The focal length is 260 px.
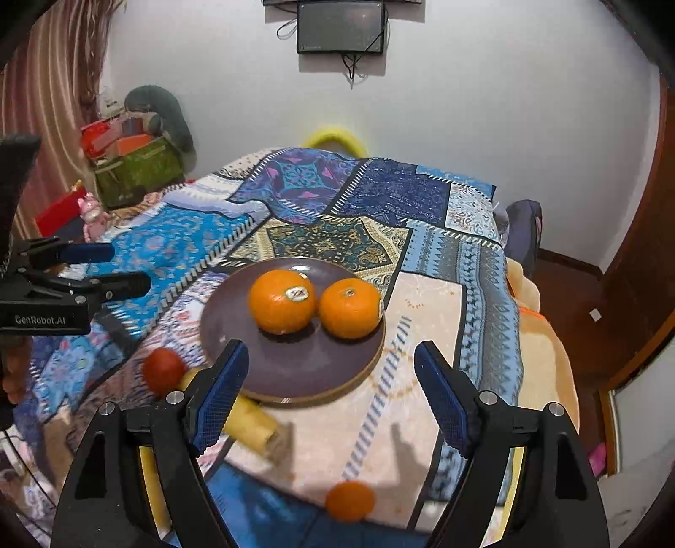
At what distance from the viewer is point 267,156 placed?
53.7 centimetres

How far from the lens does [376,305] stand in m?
0.244

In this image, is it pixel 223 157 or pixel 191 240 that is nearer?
pixel 191 240

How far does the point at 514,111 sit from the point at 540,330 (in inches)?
48.47

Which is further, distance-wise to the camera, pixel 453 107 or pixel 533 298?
pixel 453 107

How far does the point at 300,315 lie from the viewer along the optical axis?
0.246m

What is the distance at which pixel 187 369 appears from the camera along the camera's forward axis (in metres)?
0.215

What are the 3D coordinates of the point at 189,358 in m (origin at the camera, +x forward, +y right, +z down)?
(0.240, -0.149, 0.085)

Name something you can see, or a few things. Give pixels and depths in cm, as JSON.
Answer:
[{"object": "dark round plate", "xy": [237, 333], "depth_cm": 26.1}, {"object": "small orange fruit", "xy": [349, 500], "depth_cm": 13.3}, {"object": "smaller orange", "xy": [349, 308], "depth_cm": 24.0}]

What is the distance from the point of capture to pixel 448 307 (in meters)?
0.291

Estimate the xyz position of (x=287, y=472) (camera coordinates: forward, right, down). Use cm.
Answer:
(16.7, -3.4, 15.6)

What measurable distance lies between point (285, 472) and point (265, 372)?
3.76 inches

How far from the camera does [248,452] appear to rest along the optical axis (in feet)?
0.577

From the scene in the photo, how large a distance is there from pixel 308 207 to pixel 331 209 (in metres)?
0.044

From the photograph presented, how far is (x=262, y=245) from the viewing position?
0.383 metres

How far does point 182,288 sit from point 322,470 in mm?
276

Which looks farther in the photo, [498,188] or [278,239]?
[498,188]

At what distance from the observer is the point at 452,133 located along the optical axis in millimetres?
1031
